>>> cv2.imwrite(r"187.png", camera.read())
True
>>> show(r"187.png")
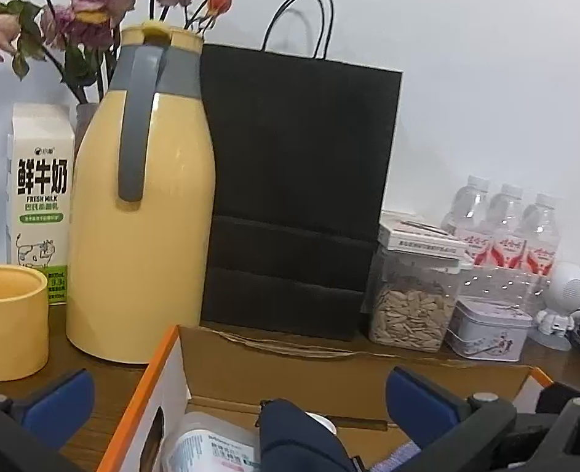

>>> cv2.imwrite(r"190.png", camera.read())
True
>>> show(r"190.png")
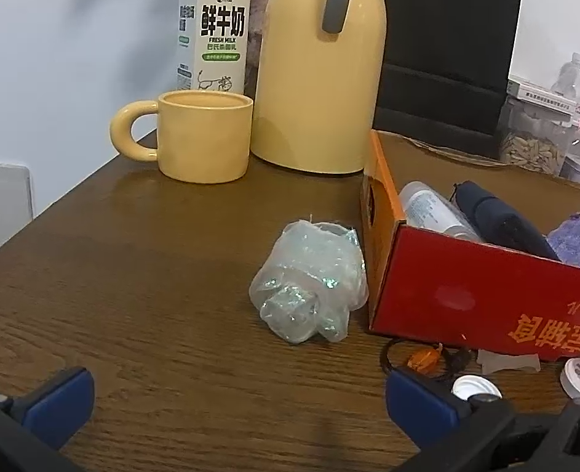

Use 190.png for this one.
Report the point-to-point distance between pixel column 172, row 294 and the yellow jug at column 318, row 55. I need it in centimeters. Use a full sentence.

Measured point to point, pixel column 172, row 294 and the yellow jug at column 318, row 55 are 29.9 cm apart.

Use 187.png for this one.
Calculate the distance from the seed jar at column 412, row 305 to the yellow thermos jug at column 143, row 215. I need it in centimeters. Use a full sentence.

The vector from the seed jar at column 412, row 305 to the yellow thermos jug at column 143, row 215 has a length of 33.9 cm.

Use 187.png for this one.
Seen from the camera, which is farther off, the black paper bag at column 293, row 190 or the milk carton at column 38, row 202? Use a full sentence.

Out of the black paper bag at column 293, row 190 and the milk carton at column 38, row 202, the one further from the camera is the black paper bag.

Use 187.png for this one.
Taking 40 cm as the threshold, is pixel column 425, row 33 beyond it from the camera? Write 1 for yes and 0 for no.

1

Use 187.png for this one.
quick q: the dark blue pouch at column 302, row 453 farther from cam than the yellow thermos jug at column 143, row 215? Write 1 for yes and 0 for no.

0

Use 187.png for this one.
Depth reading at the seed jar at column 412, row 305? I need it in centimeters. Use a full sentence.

Measured from the camera, the seed jar at column 412, row 305 is 54.6 cm away.

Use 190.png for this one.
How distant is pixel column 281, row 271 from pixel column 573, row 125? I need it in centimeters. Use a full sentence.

The actual distance between pixel column 573, row 125 and pixel column 281, row 271 is close to 55.5 cm.

